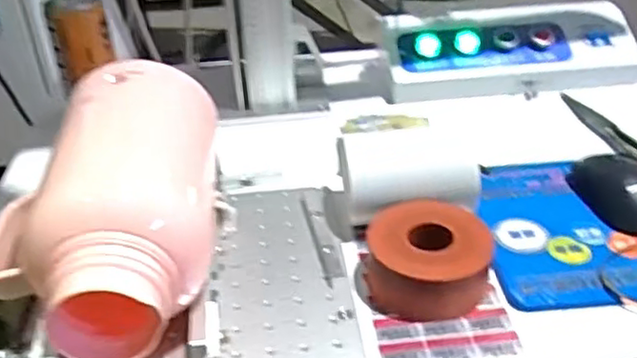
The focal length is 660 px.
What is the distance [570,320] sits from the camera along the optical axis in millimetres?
507

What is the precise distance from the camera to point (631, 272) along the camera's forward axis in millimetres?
543

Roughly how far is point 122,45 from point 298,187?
4.706 feet

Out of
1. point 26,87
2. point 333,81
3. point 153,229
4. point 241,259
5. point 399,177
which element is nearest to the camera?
point 153,229

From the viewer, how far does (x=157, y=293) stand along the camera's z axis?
0.413 meters

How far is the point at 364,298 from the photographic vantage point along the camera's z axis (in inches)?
21.12

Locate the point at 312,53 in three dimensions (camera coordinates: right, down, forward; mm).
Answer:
(-8, -156, 824)

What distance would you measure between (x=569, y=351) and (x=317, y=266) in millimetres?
205

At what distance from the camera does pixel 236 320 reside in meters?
0.504

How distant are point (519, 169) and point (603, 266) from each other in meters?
0.149

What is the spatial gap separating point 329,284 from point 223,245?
104 mm

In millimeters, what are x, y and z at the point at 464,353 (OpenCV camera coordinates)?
(106, 127, 479)

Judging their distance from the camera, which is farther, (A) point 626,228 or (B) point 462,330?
(A) point 626,228

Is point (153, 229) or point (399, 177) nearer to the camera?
point (153, 229)

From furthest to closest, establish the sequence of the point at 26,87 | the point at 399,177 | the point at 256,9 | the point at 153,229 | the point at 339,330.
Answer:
the point at 26,87, the point at 256,9, the point at 399,177, the point at 339,330, the point at 153,229

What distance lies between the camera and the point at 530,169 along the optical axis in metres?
0.675

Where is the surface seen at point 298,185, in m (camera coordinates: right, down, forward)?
(-0.020, 0.006, 0.661)

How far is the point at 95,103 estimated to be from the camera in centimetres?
51.6

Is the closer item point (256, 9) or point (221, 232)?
point (221, 232)

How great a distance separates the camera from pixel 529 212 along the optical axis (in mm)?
614

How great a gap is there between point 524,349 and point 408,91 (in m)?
0.395

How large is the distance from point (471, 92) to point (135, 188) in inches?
19.05

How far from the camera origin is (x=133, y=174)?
479 mm
